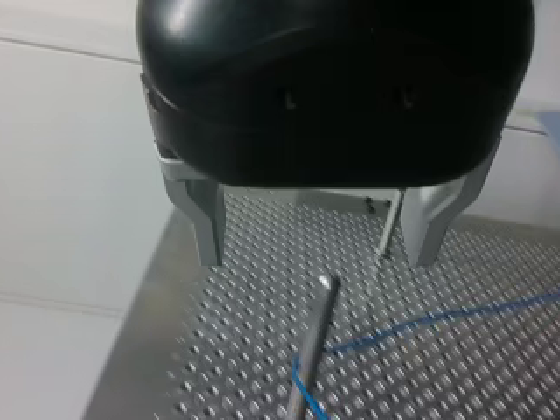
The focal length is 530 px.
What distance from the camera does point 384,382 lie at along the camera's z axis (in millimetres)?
431

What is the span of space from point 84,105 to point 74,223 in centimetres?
31.2

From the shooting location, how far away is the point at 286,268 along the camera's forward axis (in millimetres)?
558

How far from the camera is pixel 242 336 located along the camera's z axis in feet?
1.472

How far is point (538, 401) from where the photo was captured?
0.443 metres

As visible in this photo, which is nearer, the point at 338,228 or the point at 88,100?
the point at 338,228

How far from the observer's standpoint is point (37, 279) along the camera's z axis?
4.644 ft

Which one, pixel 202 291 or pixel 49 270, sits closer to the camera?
pixel 202 291

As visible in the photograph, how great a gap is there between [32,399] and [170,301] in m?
0.901

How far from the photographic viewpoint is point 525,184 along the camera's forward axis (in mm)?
1223

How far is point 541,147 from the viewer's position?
1.183 m

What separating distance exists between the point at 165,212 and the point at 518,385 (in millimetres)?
1000

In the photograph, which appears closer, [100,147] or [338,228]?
[338,228]

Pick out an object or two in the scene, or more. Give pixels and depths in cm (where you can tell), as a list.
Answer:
- upright post (312,349): 27.3 cm
- cable (469,310)

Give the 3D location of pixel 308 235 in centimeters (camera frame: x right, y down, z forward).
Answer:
(3.4, 3.0, 63.3)

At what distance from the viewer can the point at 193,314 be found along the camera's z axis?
46.5 centimetres

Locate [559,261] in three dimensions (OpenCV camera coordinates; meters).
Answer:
(0.361, 0.067, 0.690)

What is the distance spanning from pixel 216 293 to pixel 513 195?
95.8 cm
